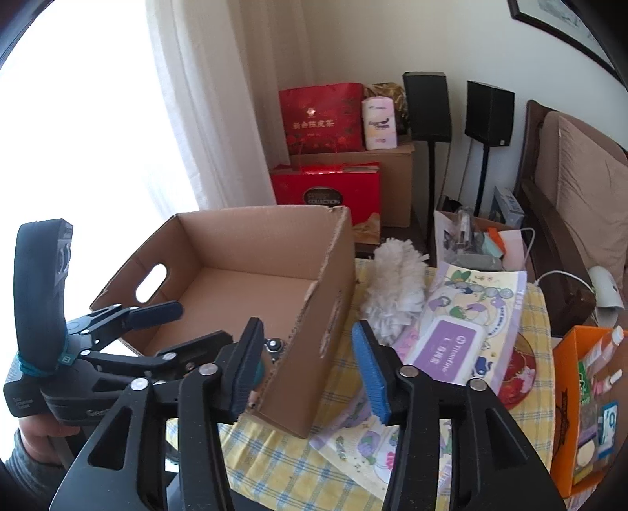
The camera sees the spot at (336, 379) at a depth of 10.8 inches.
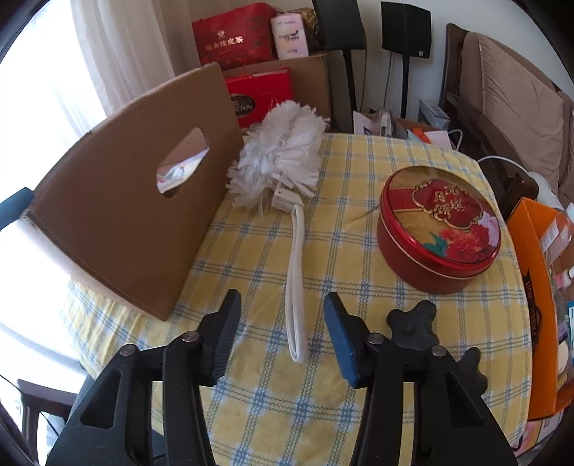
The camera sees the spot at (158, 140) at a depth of 5.5 inches.
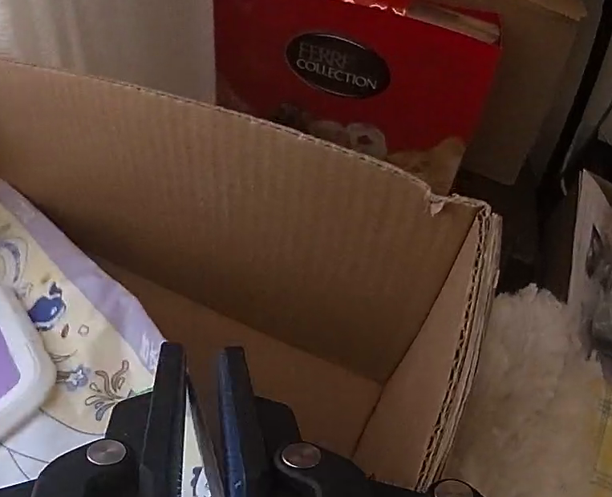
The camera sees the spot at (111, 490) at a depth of 2.6 inches.
